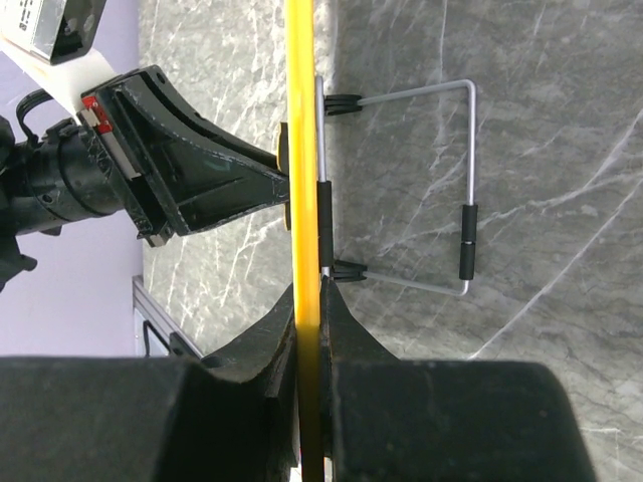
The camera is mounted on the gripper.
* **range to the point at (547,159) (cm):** 24.3
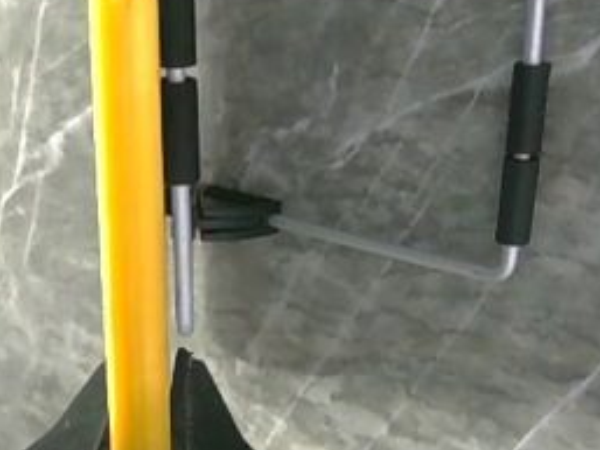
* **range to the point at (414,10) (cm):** 29.9
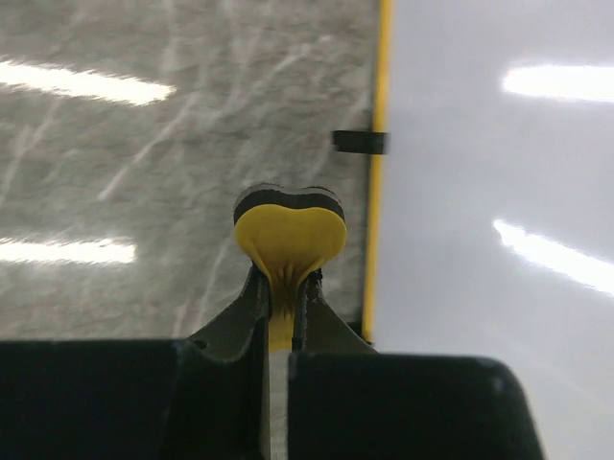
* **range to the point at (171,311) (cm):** 25.0
